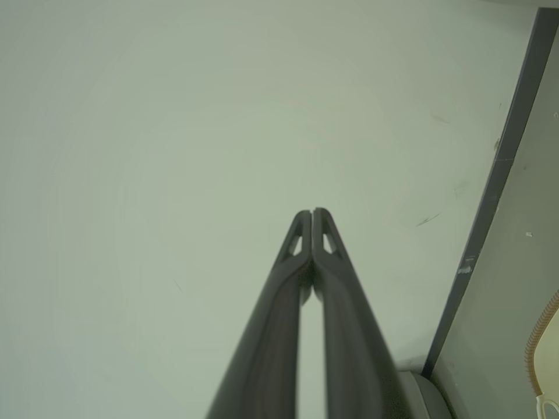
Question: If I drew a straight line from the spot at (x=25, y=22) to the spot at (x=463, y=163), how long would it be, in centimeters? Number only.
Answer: 75.7

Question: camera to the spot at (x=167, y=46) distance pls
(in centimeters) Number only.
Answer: 42.5

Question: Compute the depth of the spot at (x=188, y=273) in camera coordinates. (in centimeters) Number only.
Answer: 63.9

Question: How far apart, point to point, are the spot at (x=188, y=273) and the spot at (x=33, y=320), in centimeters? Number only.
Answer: 37.1

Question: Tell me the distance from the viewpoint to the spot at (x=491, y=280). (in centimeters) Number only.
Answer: 64.5

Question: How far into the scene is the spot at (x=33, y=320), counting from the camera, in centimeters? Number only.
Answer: 65.8

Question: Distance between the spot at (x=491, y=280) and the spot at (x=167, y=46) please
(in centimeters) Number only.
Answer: 81.0

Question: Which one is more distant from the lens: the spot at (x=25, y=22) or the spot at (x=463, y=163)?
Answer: spot at (x=463, y=163)

